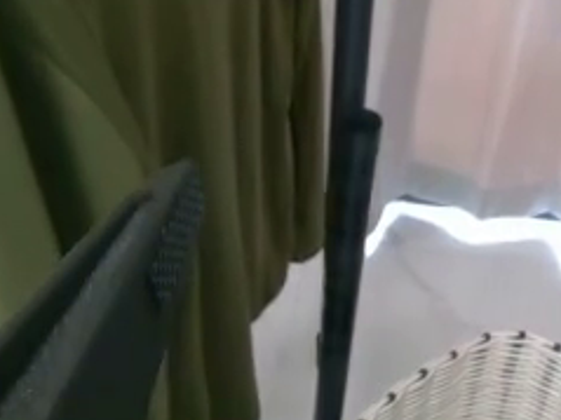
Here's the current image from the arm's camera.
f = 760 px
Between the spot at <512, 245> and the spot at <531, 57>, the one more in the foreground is the spot at <531, 57>.
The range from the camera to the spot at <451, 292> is 1.31 m.
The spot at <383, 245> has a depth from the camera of 1.38 m.
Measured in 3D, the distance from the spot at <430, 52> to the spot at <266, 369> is 0.57 m.
